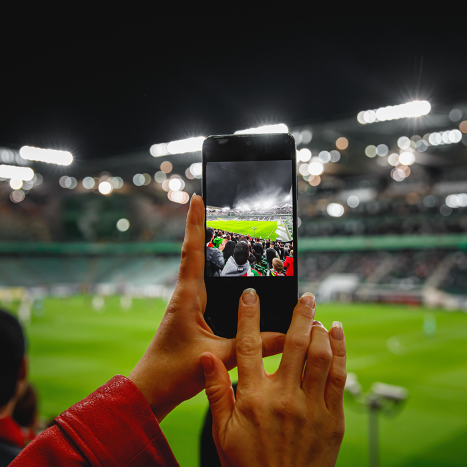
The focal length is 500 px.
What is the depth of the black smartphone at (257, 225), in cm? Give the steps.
Edges: (230, 134), (234, 337)
True size across the view ≈ 15.0 cm
Size in the image = √((234 - 230)² + (337 - 134)²) = 203 px
Distance = focal length · true size / size in the image = 500 · 15.0 / 203 = 36.9 cm
